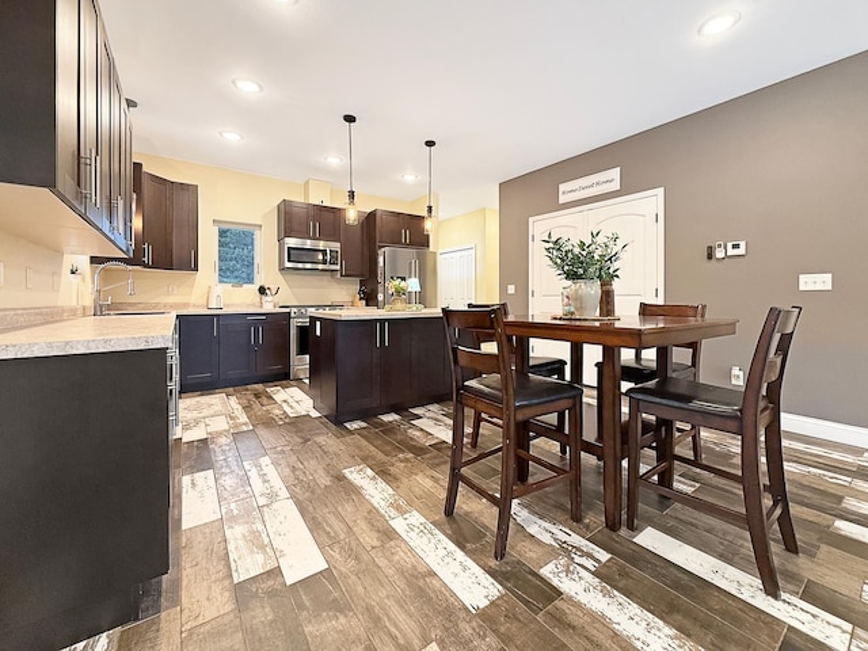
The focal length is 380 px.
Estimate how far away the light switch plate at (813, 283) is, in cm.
288.7
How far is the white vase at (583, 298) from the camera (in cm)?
208.6
